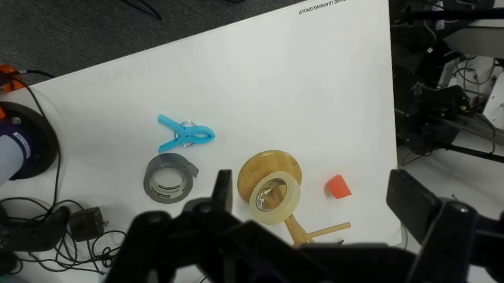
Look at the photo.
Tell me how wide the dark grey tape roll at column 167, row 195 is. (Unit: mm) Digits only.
104
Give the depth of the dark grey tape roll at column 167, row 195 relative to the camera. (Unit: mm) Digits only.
648
